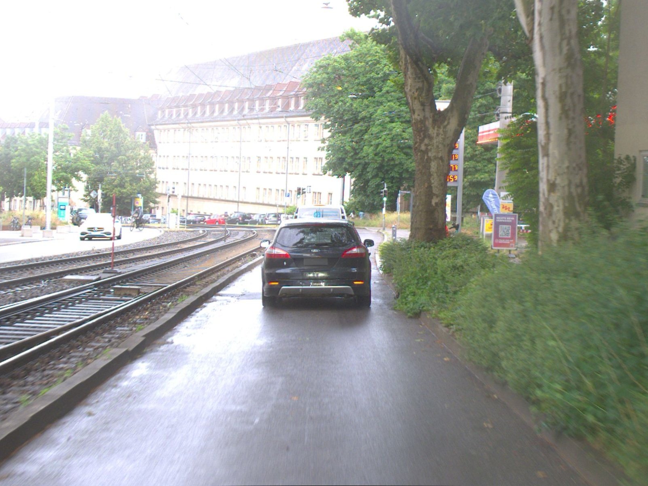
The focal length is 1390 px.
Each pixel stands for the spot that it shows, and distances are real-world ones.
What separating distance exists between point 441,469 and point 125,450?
2.10 metres

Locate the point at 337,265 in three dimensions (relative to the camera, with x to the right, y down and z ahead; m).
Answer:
(0.21, 0.34, 21.77)

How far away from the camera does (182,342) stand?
1692 cm

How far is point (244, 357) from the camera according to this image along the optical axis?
15.4 meters

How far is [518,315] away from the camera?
1119cm

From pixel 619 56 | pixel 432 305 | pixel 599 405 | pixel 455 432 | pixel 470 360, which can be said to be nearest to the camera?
pixel 599 405

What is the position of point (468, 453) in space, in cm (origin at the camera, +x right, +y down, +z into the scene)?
(96, 139, 922)

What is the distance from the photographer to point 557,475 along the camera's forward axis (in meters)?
8.24

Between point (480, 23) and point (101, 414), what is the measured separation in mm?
21619

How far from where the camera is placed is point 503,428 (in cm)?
1019

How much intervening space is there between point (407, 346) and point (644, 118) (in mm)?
17529

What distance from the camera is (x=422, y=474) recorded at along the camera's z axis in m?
8.41

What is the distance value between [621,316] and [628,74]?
3186cm

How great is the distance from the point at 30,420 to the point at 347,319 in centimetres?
1139

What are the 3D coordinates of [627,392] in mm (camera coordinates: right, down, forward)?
(1665, 812, 7600)

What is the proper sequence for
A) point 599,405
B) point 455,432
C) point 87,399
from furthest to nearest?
1. point 87,399
2. point 455,432
3. point 599,405

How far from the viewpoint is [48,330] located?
732 inches

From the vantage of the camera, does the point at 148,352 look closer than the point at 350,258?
Yes

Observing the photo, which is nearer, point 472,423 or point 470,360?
point 472,423

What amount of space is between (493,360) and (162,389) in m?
2.96

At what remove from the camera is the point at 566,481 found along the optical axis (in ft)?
26.7

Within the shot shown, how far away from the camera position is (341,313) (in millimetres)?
22078

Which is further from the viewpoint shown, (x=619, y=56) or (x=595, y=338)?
(x=619, y=56)
